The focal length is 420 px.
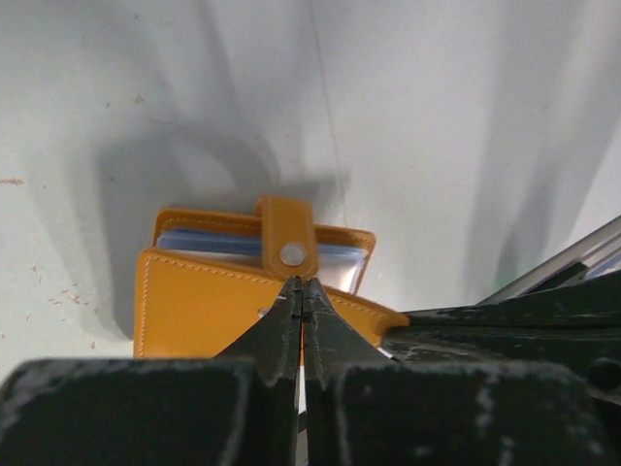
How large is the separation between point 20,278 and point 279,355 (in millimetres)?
125

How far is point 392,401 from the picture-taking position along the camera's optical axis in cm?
3.2

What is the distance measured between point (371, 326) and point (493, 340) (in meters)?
0.045

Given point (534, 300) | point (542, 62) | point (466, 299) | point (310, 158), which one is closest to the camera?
point (534, 300)

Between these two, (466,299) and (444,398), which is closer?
(444,398)

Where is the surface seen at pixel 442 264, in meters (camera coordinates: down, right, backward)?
(0.023, 0.095, -0.299)

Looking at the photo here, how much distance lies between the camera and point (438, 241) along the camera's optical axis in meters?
0.281

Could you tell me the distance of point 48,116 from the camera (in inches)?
5.11

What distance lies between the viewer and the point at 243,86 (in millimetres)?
156

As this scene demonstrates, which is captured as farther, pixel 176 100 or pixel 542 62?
pixel 542 62

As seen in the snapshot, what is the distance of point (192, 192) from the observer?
169mm

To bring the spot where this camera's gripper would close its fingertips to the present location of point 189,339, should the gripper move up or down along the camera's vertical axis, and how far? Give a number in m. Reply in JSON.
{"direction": "down", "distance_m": 0.022}

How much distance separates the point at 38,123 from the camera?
5.09 inches

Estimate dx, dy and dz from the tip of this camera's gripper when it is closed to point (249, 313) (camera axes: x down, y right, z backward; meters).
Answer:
(0.011, -0.020, -0.006)

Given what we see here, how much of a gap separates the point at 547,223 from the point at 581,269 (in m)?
0.113

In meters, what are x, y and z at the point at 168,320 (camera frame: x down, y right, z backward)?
(0.033, -0.053, -0.156)

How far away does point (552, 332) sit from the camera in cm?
12.6

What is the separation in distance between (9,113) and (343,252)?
0.431 feet

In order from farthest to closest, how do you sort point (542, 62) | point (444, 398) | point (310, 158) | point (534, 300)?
point (542, 62) > point (310, 158) > point (534, 300) > point (444, 398)

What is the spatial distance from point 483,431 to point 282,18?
0.153 m

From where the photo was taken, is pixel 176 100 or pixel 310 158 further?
pixel 310 158

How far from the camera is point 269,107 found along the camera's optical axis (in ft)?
0.546

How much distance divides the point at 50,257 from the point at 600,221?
458 millimetres

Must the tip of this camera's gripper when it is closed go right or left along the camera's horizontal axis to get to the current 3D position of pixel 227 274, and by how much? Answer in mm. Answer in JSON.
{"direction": "left", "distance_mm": 27}

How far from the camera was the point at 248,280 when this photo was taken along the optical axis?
14.8 cm

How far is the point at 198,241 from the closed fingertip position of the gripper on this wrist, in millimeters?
45

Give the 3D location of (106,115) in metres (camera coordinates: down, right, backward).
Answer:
(-0.039, -0.068, -0.138)
